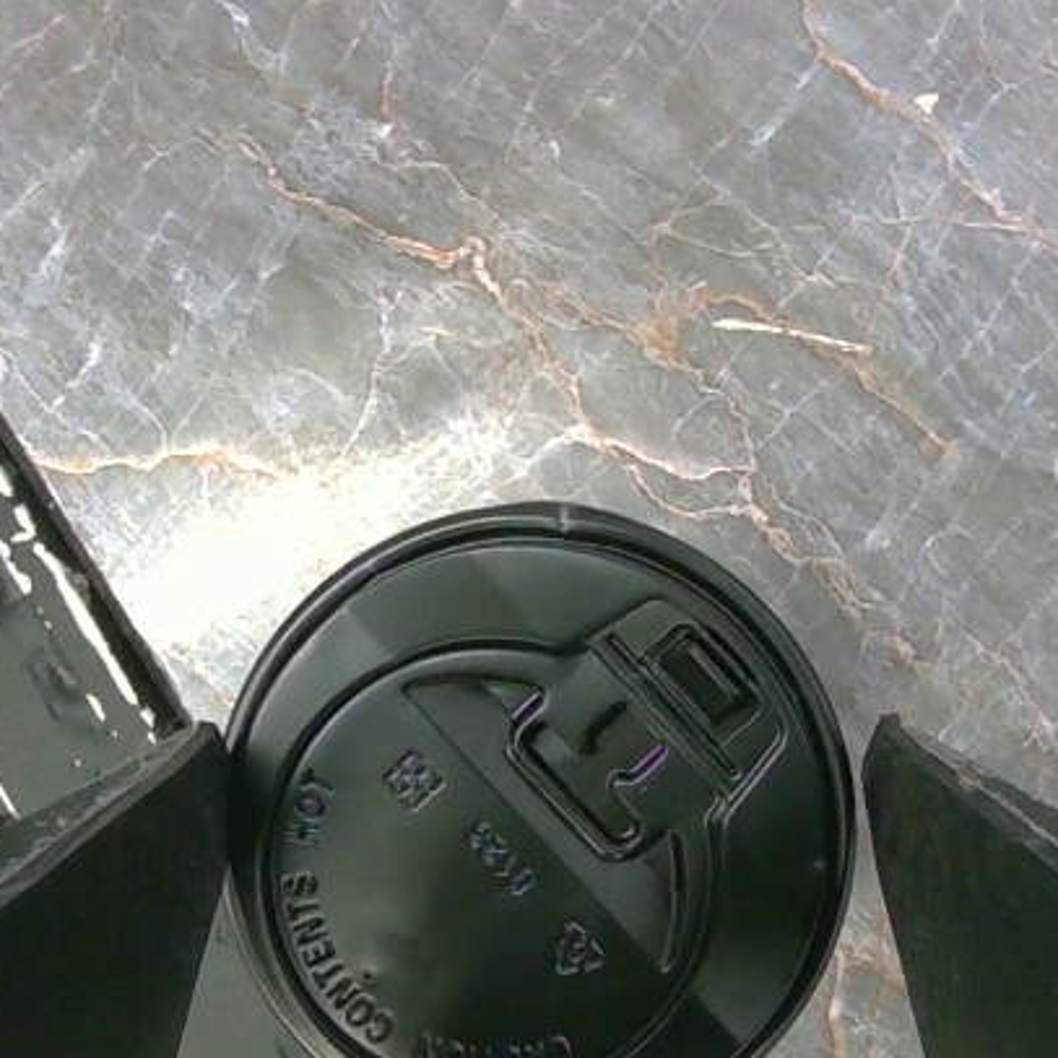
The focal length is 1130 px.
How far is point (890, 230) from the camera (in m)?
0.246
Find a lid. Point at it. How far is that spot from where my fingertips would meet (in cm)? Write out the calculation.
Where the fingertips would meet: at (546, 751), depth ≈ 15.0 cm
Lid: at (544, 843), depth ≈ 14.4 cm
Forward = object depth - fingertip depth = 14.4 - 15.0 = -0.6 cm
Right of the fingertips ≈ 0.0 cm
Down from the fingertips ≈ 1.1 cm
Straight-line distance = √(forward² + right² + down²) = √((-0.6)² + 0.0² + 1.1²) = 1.3 cm
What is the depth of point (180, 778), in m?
0.129
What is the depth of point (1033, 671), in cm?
24.4
